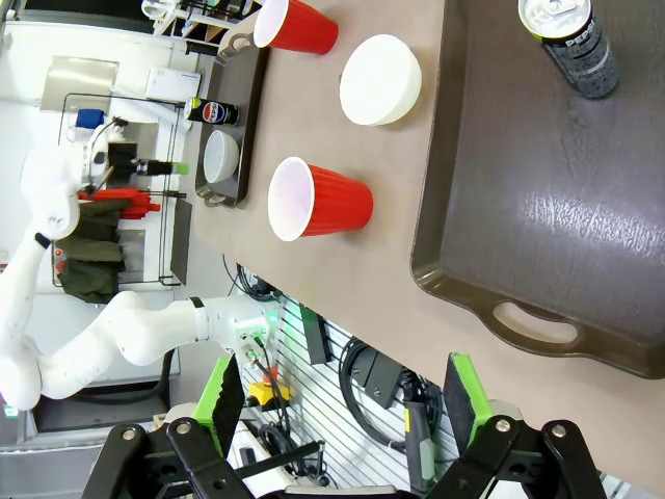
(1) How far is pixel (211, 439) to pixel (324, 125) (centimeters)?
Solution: Pixel (211, 439) and pixel (324, 125) sit about 51.5 centimeters from each other.
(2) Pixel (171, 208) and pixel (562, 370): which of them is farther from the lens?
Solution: Of pixel (171, 208) and pixel (562, 370), the one with the larger depth is pixel (171, 208).
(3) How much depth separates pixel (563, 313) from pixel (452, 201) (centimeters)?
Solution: Pixel (452, 201) is more remote from the camera than pixel (563, 313) by 9.1 centimeters.
